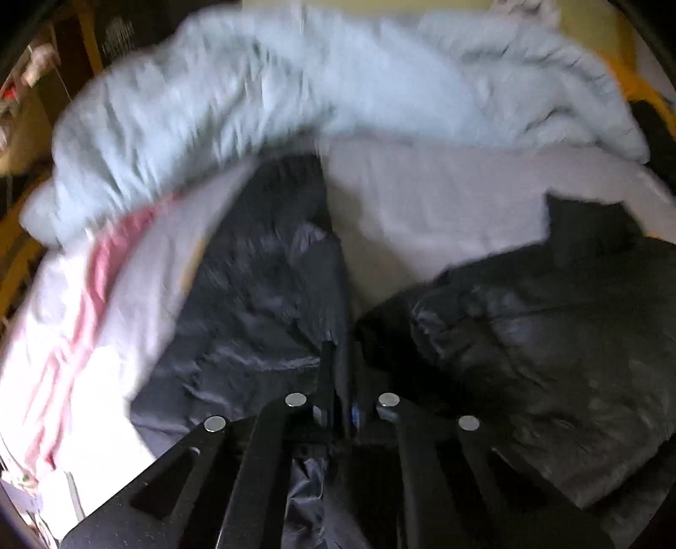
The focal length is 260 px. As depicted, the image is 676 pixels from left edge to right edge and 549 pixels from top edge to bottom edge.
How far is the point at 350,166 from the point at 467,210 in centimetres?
17.2

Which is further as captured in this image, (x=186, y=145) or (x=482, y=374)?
(x=186, y=145)

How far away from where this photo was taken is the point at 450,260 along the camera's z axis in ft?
0.683

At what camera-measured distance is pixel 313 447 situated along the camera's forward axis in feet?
0.217

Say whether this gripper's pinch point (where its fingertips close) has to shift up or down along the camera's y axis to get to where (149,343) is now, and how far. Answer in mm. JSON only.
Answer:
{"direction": "down", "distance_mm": 24}

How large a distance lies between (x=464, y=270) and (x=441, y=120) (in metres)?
0.263

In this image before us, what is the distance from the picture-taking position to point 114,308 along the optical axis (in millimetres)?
251

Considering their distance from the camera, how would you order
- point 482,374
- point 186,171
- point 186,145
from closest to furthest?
point 482,374, point 186,145, point 186,171

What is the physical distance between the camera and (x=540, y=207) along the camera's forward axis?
0.228 meters

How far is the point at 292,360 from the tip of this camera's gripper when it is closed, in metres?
0.032

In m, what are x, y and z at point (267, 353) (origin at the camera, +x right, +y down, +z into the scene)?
(-0.042, 0.044, 0.152)

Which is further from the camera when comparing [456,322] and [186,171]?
[186,171]

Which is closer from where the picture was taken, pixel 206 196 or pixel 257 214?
pixel 257 214

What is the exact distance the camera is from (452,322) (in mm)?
140

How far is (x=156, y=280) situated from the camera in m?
0.260

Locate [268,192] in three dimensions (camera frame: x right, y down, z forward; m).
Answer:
(-0.077, -0.102, 0.279)

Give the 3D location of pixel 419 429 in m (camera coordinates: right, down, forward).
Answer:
(0.024, 0.042, 0.063)

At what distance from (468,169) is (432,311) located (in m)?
0.253

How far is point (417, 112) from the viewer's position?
0.988 feet

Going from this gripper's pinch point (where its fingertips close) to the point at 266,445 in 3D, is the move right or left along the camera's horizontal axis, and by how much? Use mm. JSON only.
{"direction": "left", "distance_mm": 18}

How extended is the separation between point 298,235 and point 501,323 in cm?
17.2

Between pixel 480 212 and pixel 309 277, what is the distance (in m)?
0.195

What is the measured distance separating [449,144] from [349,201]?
202 millimetres

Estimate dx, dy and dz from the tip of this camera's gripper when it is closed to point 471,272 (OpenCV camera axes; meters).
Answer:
(0.093, -0.041, 0.031)

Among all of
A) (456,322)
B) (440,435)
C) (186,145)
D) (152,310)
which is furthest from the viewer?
(186,145)

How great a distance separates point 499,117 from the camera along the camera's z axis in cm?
26.3

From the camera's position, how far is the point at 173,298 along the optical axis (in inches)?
9.12
